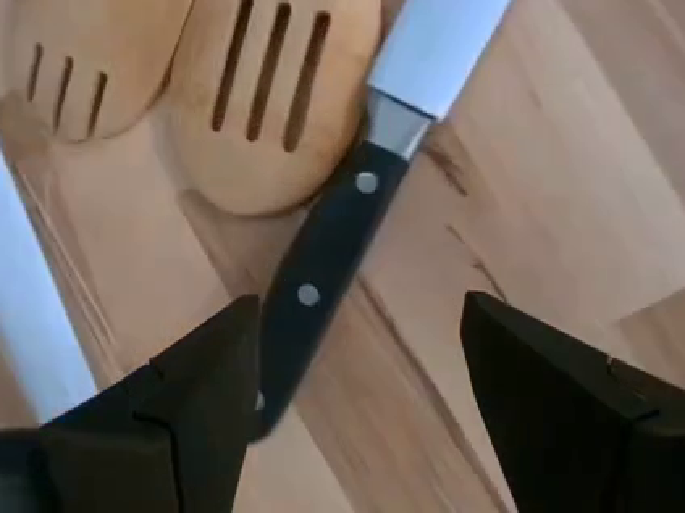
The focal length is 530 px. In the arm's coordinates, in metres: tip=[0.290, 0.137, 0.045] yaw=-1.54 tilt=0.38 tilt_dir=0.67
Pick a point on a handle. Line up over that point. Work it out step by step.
Handle: at (315, 273)
Spot straight below the gripper: (397, 271)
Gap right in the picture: about -0.022 m
Gap up in the picture: about 0.001 m
Picture right, in the arm's axes = (cos(yaw), sin(yaw)) = (cos(-1.54), sin(-1.54)) = (0.031, -1.000)
Picture up, in the arm's axes = (-sin(yaw), cos(yaw)) = (1.000, 0.031)
Move = gap right * picture right + gap up * picture up = -0.022 * (0.031, -1.000) + 0.001 * (1.000, 0.031) = (0.000, 0.022) m
New position = tip + move = (0.290, 0.137) + (0.000, 0.022) = (0.290, 0.159) m
Distance to move = sqrt(0.000^2 + 0.022^2) = 0.022 m
Lined up before moving (within 0.02 m)? 0.022 >= 0.02, so no
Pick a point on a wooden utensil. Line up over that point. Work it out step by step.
Wooden utensil: at (280, 39)
Spot straight below the gripper: (397, 271)
Gap right in the picture: about -0.035 m
Gap up in the picture: about 0.071 m
Picture right, in the arm's axes = (cos(yaw), sin(yaw)) = (cos(-1.54), sin(-1.54)) = (0.031, -1.000)
Picture up, in the arm's axes = (-sin(yaw), cos(yaw)) = (1.000, 0.031)
Move = gap right * picture right + gap up * picture up = -0.035 * (0.031, -1.000) + 0.071 * (1.000, 0.031) = (0.070, 0.037) m
New position = tip + move = (0.290, 0.137) + (0.070, 0.037) = (0.360, 0.174) m
Distance to move = sqrt(0.070^2 + 0.037^2) = 0.079 m
Lined up before moving (within 0.02 m)? 0.079 >= 0.02, so no
